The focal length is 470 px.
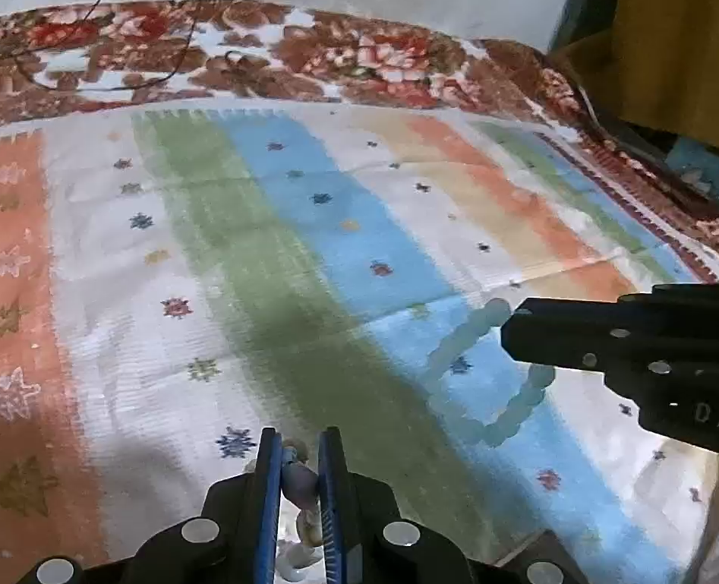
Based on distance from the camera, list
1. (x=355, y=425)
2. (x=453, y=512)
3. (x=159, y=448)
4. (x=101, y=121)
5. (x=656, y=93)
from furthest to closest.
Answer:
(x=656, y=93) → (x=101, y=121) → (x=355, y=425) → (x=453, y=512) → (x=159, y=448)

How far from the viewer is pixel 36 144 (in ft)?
1.424

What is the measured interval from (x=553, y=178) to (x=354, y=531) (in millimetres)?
838

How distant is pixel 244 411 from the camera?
0.922 feet

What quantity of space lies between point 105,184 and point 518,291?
0.439 metres

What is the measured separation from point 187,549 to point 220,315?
0.916 feet

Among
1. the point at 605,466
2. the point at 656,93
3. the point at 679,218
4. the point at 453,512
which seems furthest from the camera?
the point at 656,93

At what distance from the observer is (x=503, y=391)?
36.4 centimetres

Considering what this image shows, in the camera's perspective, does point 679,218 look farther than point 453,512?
Yes

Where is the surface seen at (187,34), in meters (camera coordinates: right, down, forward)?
(-0.309, -0.503, 0.754)

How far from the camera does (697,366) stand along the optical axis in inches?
4.20

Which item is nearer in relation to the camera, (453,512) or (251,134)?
(453,512)

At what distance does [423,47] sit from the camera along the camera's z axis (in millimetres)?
965

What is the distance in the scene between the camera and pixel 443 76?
38.56 inches

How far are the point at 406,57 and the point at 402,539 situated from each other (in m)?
1.038

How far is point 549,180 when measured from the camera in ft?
2.550

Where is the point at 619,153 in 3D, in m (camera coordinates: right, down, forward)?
(0.685, -0.368, 1.050)

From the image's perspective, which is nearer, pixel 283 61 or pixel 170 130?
pixel 170 130

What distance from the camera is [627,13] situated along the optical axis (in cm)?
99.3

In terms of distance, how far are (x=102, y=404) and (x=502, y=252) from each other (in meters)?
0.436

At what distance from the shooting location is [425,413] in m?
0.326

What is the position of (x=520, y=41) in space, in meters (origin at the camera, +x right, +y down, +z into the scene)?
(0.535, -0.803, 1.282)

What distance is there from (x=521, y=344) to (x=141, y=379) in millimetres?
230
